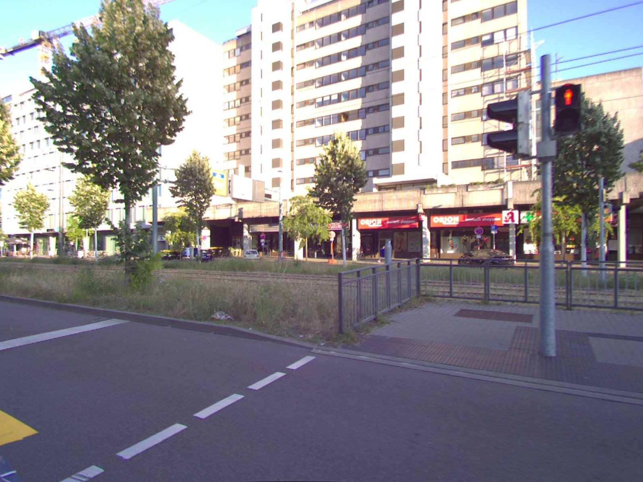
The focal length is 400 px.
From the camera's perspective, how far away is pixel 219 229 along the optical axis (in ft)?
213

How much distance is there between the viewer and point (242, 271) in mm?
20704

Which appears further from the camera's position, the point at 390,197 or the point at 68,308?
the point at 390,197

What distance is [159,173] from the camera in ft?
33.8

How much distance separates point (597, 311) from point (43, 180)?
87.0 metres

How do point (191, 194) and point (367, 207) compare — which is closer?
point (191, 194)

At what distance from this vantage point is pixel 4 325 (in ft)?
23.0

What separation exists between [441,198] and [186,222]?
2706 cm

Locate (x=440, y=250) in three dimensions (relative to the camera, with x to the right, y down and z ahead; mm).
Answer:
(12431, 1013, 43013)

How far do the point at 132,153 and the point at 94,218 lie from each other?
2356 cm

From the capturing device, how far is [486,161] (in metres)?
48.5

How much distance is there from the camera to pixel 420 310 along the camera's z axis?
823 centimetres

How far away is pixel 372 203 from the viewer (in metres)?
39.1

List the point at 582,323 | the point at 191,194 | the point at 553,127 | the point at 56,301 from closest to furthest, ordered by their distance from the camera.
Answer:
the point at 553,127 < the point at 582,323 < the point at 56,301 < the point at 191,194

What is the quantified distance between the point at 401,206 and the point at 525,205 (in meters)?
11.7

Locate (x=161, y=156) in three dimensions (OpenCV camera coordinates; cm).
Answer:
(-449, -229, 1092)

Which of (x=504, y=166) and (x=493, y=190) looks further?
(x=504, y=166)

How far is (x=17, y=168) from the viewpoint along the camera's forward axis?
1505 cm

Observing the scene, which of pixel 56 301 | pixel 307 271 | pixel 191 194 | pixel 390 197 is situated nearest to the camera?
pixel 56 301

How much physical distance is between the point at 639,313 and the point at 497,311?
7.98 feet

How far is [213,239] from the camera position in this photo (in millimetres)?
63800

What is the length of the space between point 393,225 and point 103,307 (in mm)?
33556

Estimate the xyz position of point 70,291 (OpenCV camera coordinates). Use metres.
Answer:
(-6.77, 1.34, 10.40)
